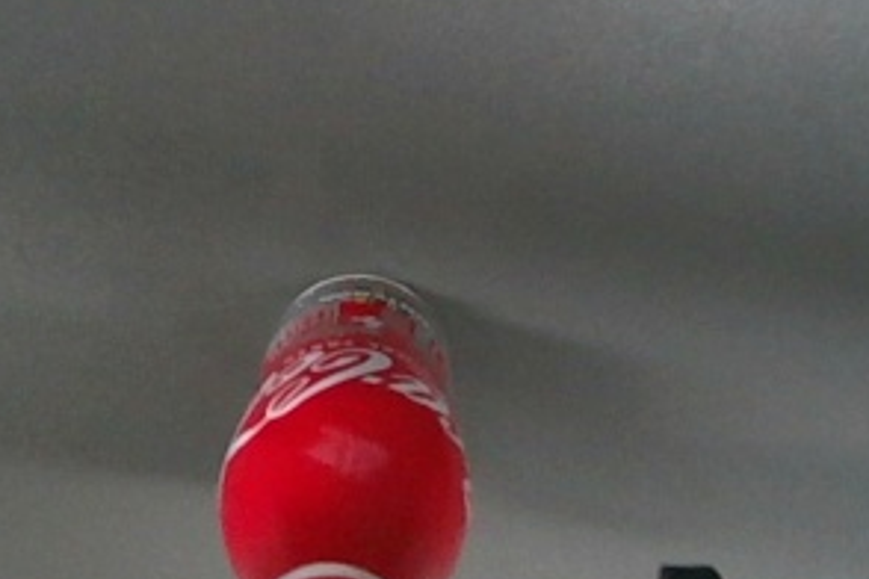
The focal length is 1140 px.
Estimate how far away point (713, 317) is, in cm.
33.6
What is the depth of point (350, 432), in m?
0.219
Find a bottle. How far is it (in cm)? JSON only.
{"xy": [344, 471], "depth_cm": 21.3}
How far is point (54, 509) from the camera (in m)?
0.345
